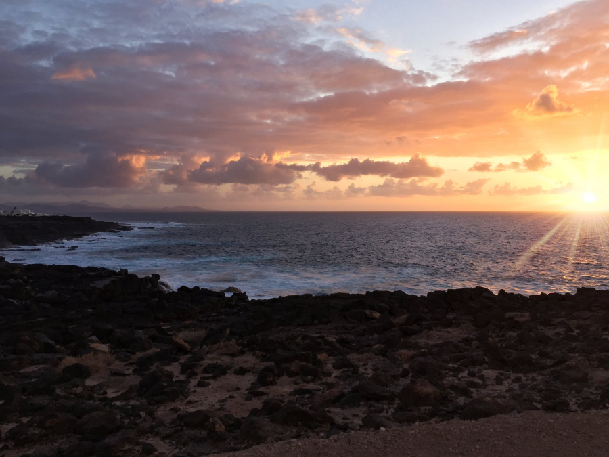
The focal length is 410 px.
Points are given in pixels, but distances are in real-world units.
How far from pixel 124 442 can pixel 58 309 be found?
19.0 m

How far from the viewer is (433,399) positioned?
10570 millimetres

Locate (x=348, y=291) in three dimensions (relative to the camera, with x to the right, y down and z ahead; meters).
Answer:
(3.85, 5.47, 35.50)

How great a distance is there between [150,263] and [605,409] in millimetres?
49869

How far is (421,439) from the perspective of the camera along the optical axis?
836cm

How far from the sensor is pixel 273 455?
7.87m

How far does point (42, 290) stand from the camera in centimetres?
2969

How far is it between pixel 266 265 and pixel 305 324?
30896 mm

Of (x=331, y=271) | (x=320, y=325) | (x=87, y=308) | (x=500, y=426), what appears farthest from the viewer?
(x=331, y=271)

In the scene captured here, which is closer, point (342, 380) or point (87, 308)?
point (342, 380)

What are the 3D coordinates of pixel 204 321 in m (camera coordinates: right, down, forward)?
(-5.82, 5.37, 23.66)

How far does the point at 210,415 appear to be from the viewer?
9.80m

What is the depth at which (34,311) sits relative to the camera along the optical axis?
23.0 metres

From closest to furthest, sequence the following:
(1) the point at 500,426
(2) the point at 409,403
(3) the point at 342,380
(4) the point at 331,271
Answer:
(1) the point at 500,426 → (2) the point at 409,403 → (3) the point at 342,380 → (4) the point at 331,271

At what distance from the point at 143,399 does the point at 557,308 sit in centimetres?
2110

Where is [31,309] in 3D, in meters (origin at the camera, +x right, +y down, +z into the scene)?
(-15.76, 4.69, 23.58)

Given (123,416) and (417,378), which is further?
(417,378)

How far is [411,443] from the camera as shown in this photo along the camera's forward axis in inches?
323

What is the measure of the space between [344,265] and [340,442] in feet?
143

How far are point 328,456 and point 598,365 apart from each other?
10006 mm

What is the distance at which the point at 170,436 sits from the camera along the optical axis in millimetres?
9328

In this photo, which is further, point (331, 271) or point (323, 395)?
point (331, 271)

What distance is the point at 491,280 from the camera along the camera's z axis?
41.8m
